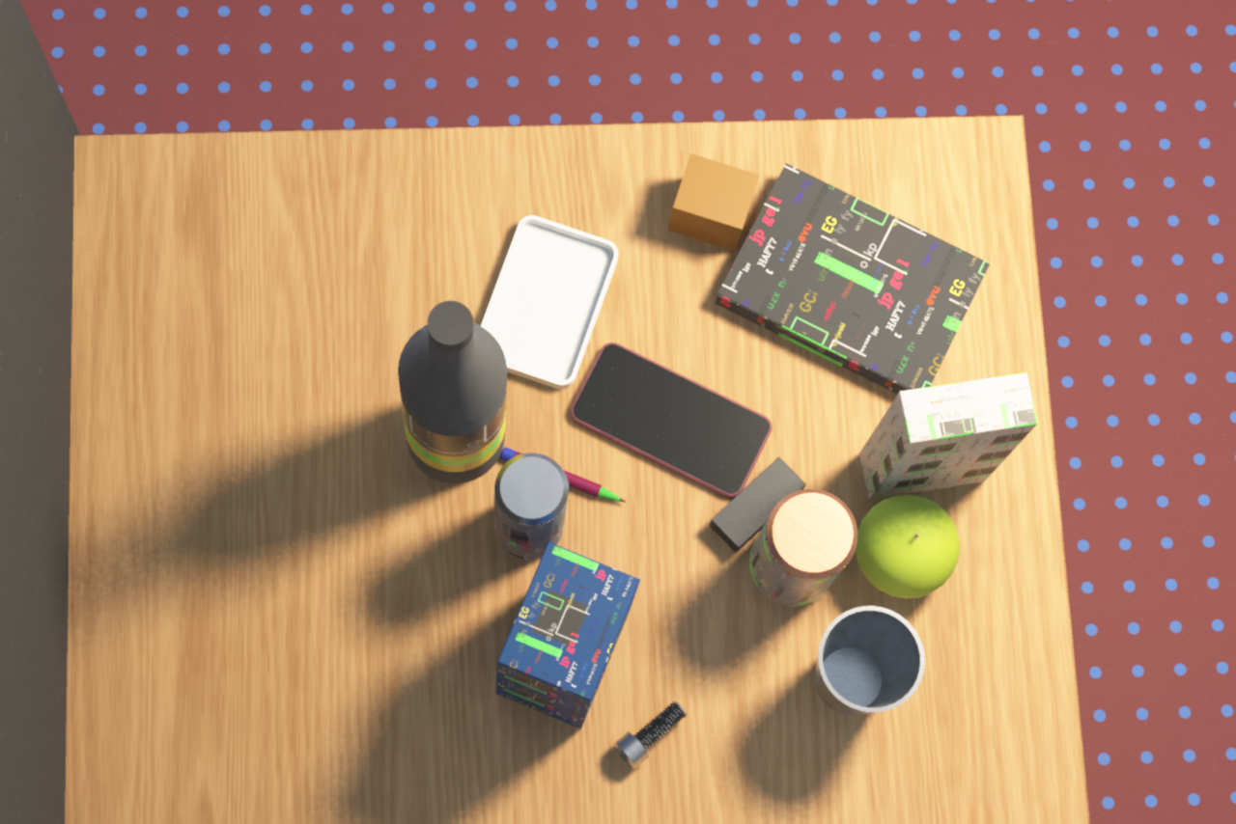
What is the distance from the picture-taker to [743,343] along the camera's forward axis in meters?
1.848

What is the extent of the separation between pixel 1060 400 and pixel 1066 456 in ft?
0.208

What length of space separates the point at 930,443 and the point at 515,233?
399 millimetres

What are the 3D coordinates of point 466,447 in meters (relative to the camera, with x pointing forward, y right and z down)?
(1.698, -0.109, 0.025)

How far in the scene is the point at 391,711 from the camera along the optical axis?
175.9 cm

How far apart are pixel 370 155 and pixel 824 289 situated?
37.5 cm

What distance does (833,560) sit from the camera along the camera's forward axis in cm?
168.2

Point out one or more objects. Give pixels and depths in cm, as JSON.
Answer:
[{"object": "can", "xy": [529, 505], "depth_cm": 166.8}, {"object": "bolt", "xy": [648, 735], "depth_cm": 174.6}]

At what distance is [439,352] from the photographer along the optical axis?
1.547m

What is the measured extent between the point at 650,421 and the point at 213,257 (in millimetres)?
365

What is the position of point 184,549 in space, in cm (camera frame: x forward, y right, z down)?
(178.1, -32.8, 10.4)

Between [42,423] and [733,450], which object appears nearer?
[42,423]

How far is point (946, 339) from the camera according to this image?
1832mm

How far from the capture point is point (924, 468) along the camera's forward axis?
1.739 metres

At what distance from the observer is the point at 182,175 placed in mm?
1857

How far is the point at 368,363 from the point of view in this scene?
71.90 inches
